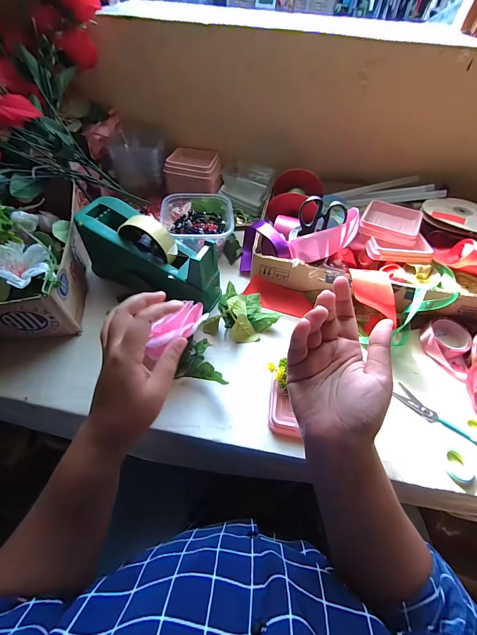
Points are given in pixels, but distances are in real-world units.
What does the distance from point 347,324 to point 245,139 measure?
45.8cm

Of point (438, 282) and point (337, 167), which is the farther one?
point (337, 167)

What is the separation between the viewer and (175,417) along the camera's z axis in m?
0.350

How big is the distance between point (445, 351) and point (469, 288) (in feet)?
0.354

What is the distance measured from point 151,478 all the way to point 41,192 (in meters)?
0.457

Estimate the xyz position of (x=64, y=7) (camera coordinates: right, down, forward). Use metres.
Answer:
(-0.248, -0.441, 0.414)

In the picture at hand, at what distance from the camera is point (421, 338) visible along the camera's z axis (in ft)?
1.401

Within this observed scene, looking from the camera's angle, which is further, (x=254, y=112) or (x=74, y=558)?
(x=254, y=112)

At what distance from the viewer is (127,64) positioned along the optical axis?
1.617 ft

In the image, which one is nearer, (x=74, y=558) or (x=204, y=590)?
(x=204, y=590)

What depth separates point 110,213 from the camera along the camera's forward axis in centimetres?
41.9

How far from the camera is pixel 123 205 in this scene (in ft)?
1.411

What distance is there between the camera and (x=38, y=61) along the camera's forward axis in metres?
0.427

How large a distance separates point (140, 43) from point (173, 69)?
59 millimetres

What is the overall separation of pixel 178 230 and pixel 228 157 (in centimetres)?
21.1

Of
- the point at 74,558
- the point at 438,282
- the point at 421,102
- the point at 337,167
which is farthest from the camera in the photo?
the point at 337,167

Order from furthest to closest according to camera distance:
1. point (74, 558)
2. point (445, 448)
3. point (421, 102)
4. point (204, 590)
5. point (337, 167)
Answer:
point (337, 167), point (421, 102), point (445, 448), point (74, 558), point (204, 590)

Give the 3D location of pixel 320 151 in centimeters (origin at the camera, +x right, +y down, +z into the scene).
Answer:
(16.0, -32.5, 56.8)

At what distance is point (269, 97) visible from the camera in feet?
1.689

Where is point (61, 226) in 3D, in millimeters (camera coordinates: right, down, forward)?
(-250, -129, 412)

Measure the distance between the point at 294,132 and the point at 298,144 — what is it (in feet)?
0.076

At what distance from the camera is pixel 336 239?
1.361 ft

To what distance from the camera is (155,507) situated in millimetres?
400
